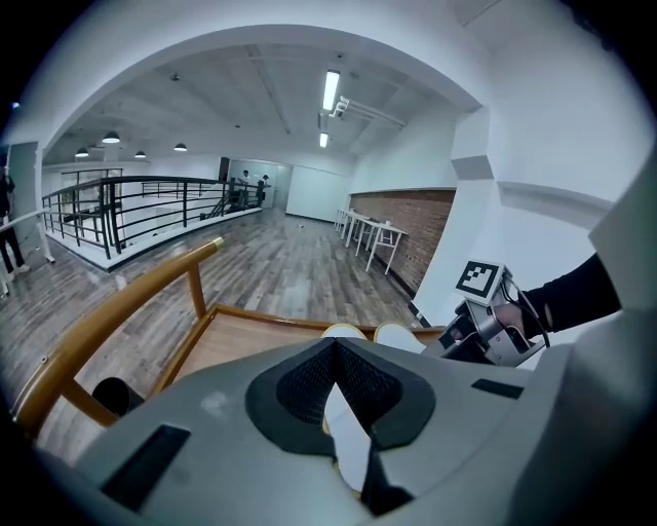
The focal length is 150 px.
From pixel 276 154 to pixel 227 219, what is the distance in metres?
2.70

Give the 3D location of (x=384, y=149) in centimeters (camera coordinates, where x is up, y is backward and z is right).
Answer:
(260.8, -301.8, 121.6)

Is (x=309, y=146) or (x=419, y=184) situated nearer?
(x=419, y=184)

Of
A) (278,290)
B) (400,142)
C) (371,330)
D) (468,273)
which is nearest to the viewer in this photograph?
(468,273)

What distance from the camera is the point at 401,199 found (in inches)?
97.37

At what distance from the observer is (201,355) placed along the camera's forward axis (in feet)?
0.58

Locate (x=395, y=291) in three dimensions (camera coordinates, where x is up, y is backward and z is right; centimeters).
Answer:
(-38.5, -199.6, 86.6)

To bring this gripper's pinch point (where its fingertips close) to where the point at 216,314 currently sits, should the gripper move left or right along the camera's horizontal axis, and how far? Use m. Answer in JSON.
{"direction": "left", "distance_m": 0.236}

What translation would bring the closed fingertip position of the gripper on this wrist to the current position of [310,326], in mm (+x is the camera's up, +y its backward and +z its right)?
(-75, -190, -50)

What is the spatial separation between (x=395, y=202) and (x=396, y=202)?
0.04 meters

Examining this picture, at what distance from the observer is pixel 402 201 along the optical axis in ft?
8.03

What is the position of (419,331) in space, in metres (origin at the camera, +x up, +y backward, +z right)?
(-0.172, -0.342, 0.220)

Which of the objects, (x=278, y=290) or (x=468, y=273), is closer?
(x=468, y=273)

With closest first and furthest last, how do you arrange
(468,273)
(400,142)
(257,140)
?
(468,273) → (400,142) → (257,140)

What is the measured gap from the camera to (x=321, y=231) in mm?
4408

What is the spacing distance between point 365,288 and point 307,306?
85.4cm

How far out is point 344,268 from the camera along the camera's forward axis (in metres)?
2.32

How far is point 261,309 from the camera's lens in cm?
118.1

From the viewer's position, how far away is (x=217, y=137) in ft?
12.04

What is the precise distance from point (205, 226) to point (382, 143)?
174.96 inches

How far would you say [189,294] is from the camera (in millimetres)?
1061

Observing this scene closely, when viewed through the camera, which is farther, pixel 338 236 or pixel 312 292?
pixel 338 236

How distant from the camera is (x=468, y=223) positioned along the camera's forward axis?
104.6 centimetres

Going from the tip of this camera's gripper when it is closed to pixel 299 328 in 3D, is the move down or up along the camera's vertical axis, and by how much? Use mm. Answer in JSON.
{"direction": "down", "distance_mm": 78}

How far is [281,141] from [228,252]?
4392 mm

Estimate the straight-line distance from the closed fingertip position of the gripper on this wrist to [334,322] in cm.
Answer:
122.1

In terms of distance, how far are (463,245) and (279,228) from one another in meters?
3.65
